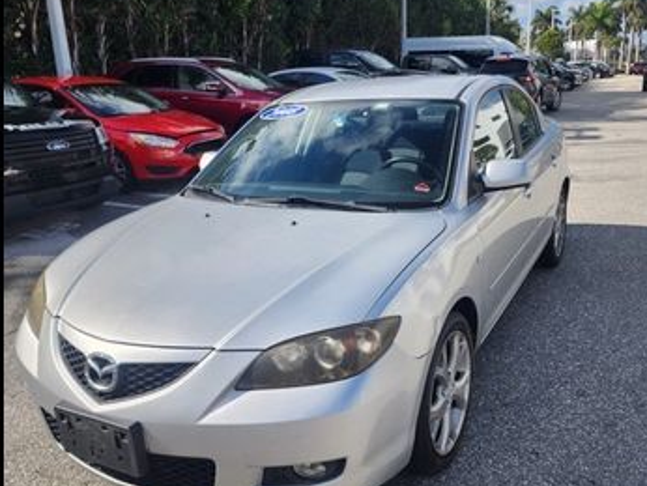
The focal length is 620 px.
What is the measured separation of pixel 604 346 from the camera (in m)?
3.41

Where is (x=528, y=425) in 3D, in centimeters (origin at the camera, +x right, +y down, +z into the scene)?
(89, 79, 269)

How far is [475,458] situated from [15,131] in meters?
5.61

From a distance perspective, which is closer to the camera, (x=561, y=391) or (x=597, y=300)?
(x=561, y=391)

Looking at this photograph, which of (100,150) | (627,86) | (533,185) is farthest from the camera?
(627,86)

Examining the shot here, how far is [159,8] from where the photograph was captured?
16.4m

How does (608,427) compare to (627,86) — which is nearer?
(608,427)

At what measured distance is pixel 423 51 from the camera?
2419cm

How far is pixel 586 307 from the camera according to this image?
3945 millimetres

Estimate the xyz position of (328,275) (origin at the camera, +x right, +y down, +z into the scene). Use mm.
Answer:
(17, 113, 2147)

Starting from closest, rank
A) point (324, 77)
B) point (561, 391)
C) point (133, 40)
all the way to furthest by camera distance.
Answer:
point (561, 391), point (324, 77), point (133, 40)

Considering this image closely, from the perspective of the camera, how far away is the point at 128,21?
1591 centimetres

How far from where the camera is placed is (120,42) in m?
16.3

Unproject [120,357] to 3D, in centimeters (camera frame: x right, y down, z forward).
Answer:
(-63, 36, 197)

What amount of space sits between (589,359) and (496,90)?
162 cm

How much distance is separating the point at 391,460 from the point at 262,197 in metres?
1.44

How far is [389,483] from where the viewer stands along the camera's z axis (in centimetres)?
234

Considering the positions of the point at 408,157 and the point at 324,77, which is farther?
the point at 324,77

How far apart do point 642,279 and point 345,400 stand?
3418mm

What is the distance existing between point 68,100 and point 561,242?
618cm

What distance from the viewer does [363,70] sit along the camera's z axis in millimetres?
17243

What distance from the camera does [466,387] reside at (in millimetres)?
2559

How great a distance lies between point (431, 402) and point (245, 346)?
2.51ft
